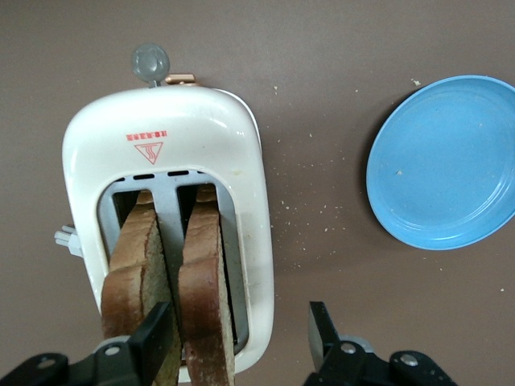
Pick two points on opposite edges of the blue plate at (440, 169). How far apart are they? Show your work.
True size ≈ 19.6 cm
Edges: (440, 80), (440, 249)
Apparent size = 249 - 80 = 169 px
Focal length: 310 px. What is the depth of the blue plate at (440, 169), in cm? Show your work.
Distance from the camera = focal length · true size / apparent size = 310 · 19.6 / 169 = 36.0 cm
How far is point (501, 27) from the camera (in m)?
0.331
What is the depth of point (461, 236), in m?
0.378
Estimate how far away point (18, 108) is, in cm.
32.7
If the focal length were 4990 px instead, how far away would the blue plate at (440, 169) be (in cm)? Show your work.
Distance from the camera = focal length · true size / apparent size = 4990 · 19.6 / 169 = 578.7 cm
